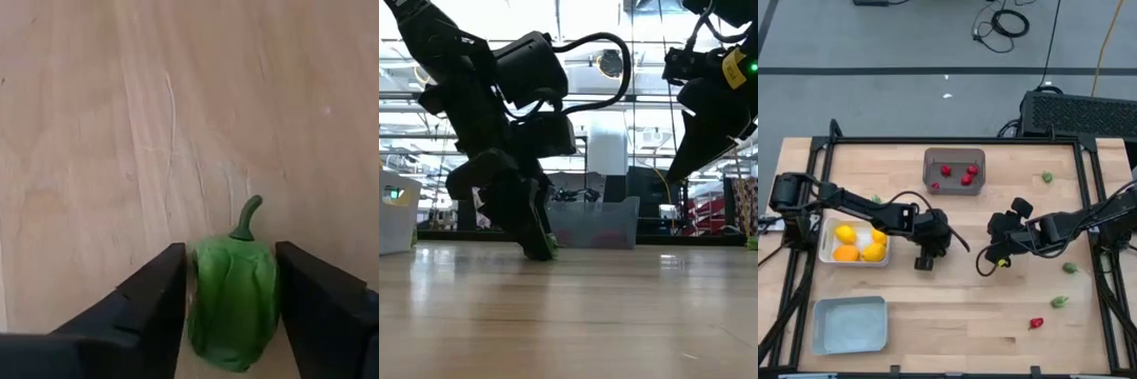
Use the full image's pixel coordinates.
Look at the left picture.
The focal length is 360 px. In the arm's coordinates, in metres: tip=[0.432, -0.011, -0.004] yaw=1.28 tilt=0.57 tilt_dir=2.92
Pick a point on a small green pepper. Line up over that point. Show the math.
Small green pepper: pixel (232, 304)
Spot straight below the gripper: (232, 264)
Offset right in the picture ≈ -0.002 m
Offset up in the picture ≈ -0.011 m
Picture right, in the arm's axes = (cos(yaw), sin(yaw)) = (cos(1.28), sin(1.28)) = (0.287, 0.958)
Picture up, in the arm's axes = (-sin(yaw), cos(yaw)) = (-0.958, 0.287)
Move = offset right × picture right + offset up × picture up = -0.002 × (0.287, 0.958) + (-0.011) × (-0.958, 0.287) = (0.010, -0.005) m
New position = tip + move = (0.432, -0.011) + (0.010, -0.005) = (0.442, -0.016) m
Length of the move = √(0.010² + (-0.005)²) = 0.011 m
Lined up already (within 0.02 m)? 0.011 < 0.02, so yes
